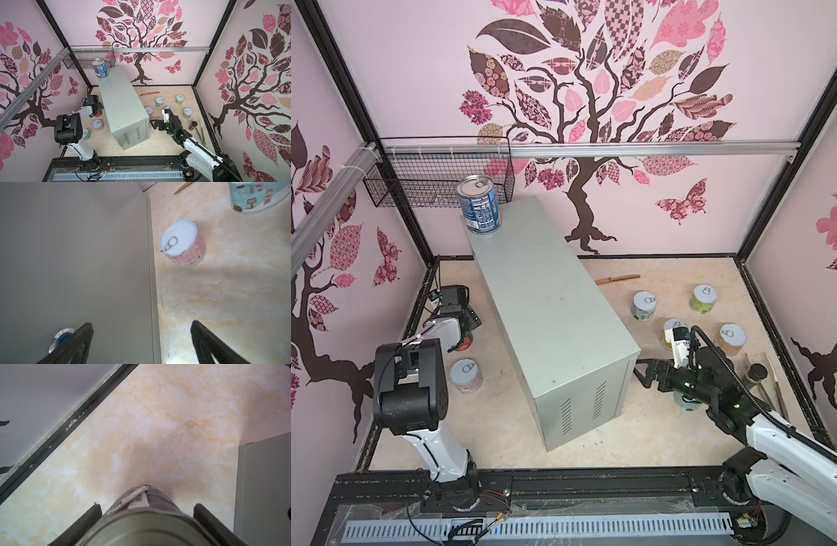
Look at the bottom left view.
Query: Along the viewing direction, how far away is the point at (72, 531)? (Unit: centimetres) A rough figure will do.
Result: Approx. 7 centimetres
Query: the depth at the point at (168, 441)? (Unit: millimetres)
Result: Approx. 161 millimetres
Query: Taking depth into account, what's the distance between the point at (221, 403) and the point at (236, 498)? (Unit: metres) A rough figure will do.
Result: Approx. 0.14 metres
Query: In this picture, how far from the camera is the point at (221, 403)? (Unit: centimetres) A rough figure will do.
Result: Approx. 17 centimetres
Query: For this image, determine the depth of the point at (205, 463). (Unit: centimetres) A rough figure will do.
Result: Approx. 16 centimetres
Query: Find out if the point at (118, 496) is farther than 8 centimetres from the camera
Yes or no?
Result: Yes
